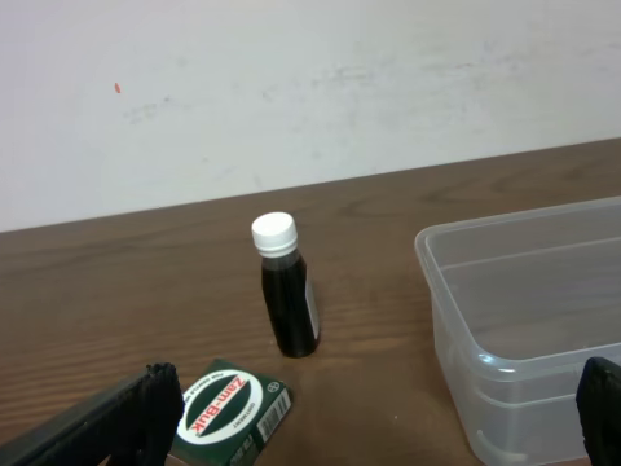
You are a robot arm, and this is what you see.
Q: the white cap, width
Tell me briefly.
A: 1.2 in or so.
